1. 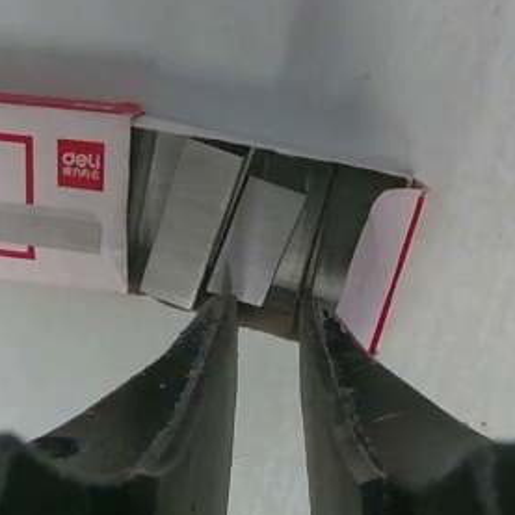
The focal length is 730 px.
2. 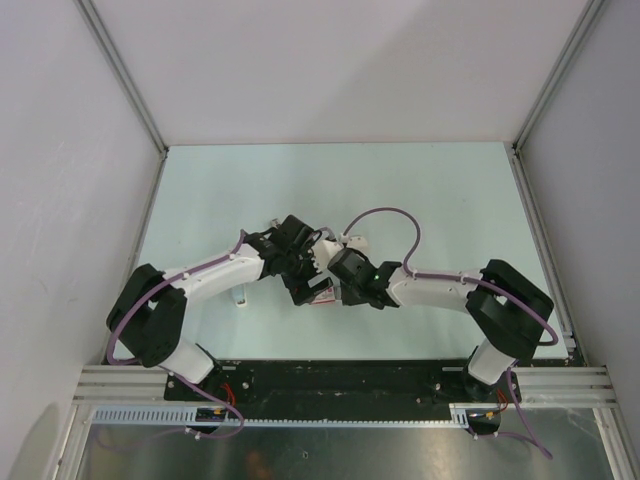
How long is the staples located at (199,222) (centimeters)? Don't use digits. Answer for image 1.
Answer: three centimetres
